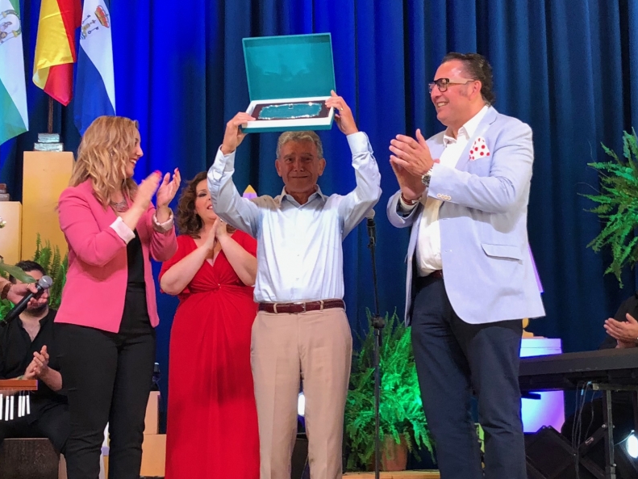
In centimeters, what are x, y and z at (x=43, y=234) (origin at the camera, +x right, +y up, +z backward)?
(-158, 3, -480)

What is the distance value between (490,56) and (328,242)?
304 centimetres

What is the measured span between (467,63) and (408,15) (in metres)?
2.94

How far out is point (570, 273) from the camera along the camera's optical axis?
5567 mm

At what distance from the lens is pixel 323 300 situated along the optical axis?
10.0 ft

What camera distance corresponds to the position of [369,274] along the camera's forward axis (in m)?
5.32

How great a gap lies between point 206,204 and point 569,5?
11.2 ft

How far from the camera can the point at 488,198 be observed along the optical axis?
2584mm

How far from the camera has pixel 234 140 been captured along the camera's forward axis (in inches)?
120

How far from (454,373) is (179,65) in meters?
3.48

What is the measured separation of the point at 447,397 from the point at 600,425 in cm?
174

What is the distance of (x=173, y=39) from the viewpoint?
18.1 feet

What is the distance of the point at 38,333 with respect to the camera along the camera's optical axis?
396 cm

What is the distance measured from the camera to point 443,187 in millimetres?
2608

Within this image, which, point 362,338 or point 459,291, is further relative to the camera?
point 362,338

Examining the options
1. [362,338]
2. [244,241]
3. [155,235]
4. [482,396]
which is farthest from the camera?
[362,338]

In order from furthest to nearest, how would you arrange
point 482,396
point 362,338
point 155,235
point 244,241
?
point 362,338, point 244,241, point 155,235, point 482,396

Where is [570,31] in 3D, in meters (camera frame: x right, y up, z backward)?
(1.76, 1.46, -5.79)

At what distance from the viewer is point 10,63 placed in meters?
5.11

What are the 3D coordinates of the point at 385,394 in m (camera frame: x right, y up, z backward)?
(0.35, -0.82, -4.40)

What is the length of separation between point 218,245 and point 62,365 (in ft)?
3.25

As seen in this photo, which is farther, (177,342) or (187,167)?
(187,167)

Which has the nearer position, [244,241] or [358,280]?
[244,241]
